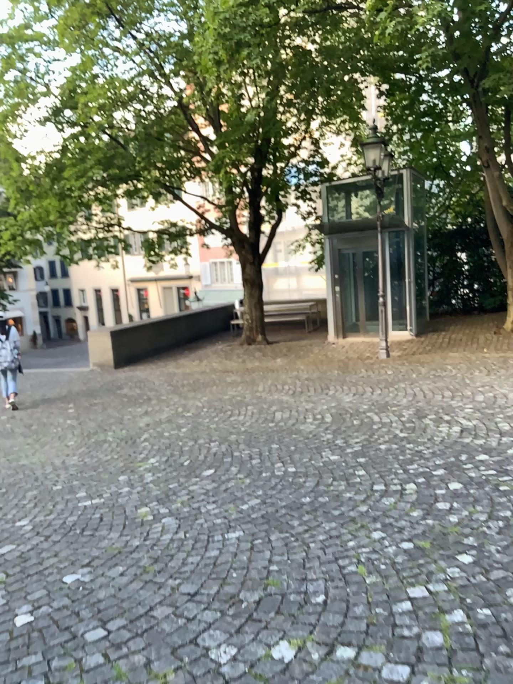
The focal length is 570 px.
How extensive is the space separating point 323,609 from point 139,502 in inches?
75.8

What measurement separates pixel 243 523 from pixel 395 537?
35.1 inches

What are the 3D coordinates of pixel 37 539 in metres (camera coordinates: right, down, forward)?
(-1.32, 1.25, 3.48)

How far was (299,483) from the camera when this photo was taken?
3854 millimetres

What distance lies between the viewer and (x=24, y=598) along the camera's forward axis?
108 inches

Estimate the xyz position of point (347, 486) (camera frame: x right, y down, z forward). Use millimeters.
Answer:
(591, 974, 3674)

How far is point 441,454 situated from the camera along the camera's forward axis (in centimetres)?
406

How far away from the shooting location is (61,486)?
4492 mm

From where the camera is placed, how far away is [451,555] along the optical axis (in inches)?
103

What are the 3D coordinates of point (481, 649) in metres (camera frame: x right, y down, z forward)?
(0.78, 1.09, 1.98)

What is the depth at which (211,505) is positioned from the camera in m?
3.69

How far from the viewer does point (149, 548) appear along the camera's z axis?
124 inches

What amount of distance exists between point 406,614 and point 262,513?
1.33m

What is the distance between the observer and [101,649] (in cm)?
224

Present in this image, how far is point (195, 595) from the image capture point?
2.56m
